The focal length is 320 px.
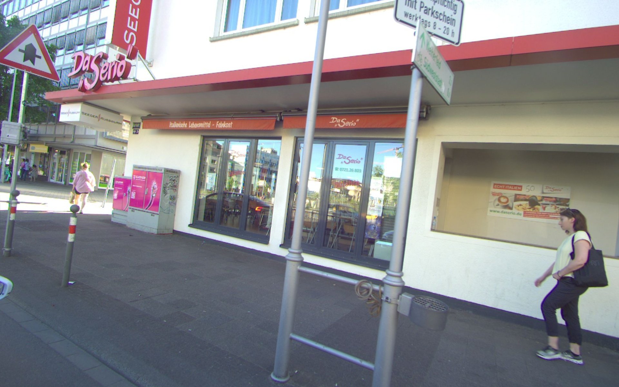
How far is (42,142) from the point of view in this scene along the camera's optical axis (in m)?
25.6

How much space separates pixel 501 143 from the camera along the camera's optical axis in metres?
5.10

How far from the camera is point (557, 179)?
6349mm

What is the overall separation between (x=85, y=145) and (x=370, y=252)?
24086 millimetres

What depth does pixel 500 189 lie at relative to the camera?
6.82 metres

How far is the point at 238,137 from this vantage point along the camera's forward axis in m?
7.93

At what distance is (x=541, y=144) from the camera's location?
4.82 metres

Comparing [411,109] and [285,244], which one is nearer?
[411,109]

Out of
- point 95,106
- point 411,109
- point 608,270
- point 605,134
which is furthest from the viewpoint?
point 95,106

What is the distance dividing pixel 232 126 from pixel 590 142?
656 centimetres

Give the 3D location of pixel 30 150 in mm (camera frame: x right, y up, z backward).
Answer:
(-24055, 4279, -27274)

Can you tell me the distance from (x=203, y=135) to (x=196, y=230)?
2439 mm

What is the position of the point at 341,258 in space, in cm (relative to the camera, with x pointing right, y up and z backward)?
(60, -106, -627)

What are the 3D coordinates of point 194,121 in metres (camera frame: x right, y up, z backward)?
(-2.98, 1.97, -8.12)

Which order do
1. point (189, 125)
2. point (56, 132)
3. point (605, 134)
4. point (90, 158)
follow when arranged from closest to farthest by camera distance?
point (605, 134), point (189, 125), point (90, 158), point (56, 132)

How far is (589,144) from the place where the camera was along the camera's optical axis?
4.54m

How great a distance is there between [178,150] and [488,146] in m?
7.65

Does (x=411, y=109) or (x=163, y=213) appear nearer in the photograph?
(x=411, y=109)

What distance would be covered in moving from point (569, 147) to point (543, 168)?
1802 mm

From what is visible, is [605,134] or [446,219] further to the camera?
[446,219]

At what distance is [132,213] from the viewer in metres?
8.97

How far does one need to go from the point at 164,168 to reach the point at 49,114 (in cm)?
2946

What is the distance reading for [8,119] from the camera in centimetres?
2243
